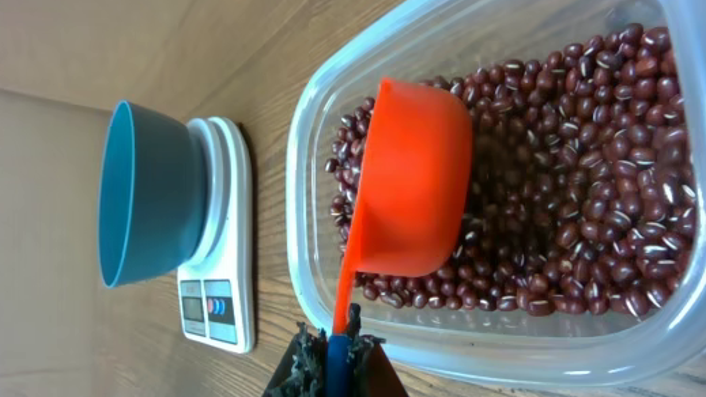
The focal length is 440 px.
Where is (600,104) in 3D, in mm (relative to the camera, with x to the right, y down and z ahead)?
(83, -32, 148)

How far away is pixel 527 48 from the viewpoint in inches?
5.97

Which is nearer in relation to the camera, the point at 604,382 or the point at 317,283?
the point at 604,382

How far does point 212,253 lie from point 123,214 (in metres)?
0.129

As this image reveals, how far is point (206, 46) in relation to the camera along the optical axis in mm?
546

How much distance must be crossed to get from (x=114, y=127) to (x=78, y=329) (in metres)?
0.844

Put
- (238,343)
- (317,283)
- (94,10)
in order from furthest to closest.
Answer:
(94,10), (238,343), (317,283)

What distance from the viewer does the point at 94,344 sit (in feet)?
3.326

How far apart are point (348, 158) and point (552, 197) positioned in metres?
0.087

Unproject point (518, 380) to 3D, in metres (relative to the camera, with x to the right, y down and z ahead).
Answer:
(0.041, 0.045, 0.108)

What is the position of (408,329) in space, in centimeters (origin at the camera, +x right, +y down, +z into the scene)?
(1.8, 4.3, 14.6)

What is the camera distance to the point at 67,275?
1036 mm

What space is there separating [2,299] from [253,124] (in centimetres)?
91.4

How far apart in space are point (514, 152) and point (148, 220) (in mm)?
280

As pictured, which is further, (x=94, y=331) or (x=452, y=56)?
(x=94, y=331)

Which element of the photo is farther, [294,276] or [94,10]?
[94,10]

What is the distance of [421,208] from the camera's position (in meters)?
0.121

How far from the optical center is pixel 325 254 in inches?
7.66

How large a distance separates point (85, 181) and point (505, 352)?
117.1 centimetres

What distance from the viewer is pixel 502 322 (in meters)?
0.160

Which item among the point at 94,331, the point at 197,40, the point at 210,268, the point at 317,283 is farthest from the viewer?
the point at 94,331

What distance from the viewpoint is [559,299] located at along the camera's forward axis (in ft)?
0.461

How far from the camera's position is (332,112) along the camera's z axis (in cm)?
19.5
